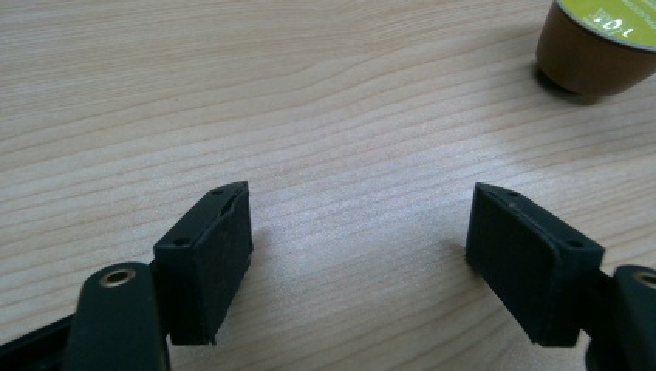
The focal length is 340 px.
spatial distance the spot at pixel [201, 308] to the capsule at [596, 40] (millimetres): 138
the capsule at [596, 40] vs the spot at pixel [348, 47] nearer camera: capsule at [596, 40]
spatial distance the spot at pixel [520, 340] to the spot at pixel [615, 48] (millimetres): 96
farthest of the spot at pixel [615, 48] and the spot at pixel [517, 211]: spot at pixel [615, 48]
larger camera distance the spot at pixel [201, 308] or the spot at pixel [350, 305]: spot at pixel [350, 305]
the spot at pixel [42, 320] depth value (millimetres): 96
the spot at pixel [520, 340] depth (millimetres): 93
